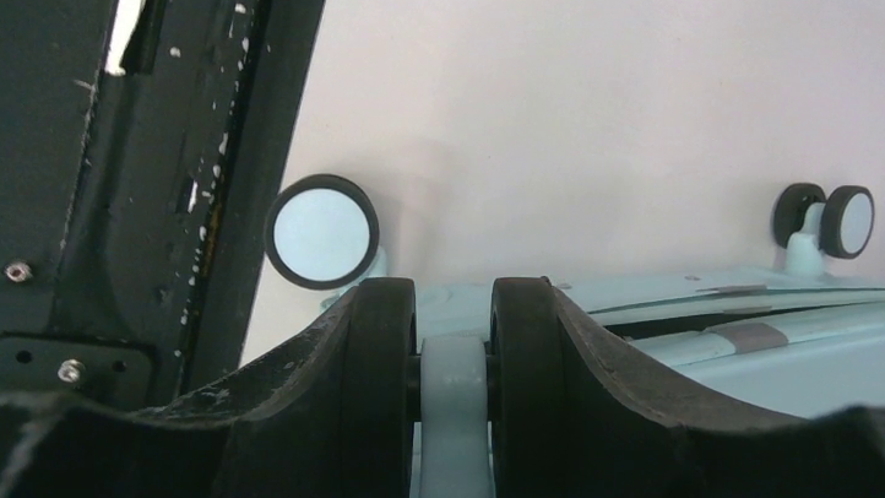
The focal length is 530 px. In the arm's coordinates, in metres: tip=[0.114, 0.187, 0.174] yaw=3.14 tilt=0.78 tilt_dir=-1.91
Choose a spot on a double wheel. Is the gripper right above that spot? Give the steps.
Double wheel: at (389, 382)
Spot straight below the gripper: (456, 294)
Offset right in the image ≈ -0.027 m
Offset up in the image ≈ -0.003 m
Image right, in the arm's axes = (cos(yaw), sin(yaw)) = (cos(3.14), sin(3.14)) = (-1.000, 0.002)
Image up, in the arm's axes = (-sin(yaw), cos(yaw)) = (-0.002, -1.000)
Move = offset right × image right + offset up × image up = -0.027 × (-1.000, 0.002) + (-0.003) × (-0.002, -1.000) = (0.027, 0.003) m
New position = tip + move = (0.114, 0.187) + (0.027, 0.003) = (0.141, 0.190) m
Length of the move = √(0.027² + 0.003²) = 0.027 m
Lined up (within 0.02 m)? 0.027 ≥ 0.02, so no
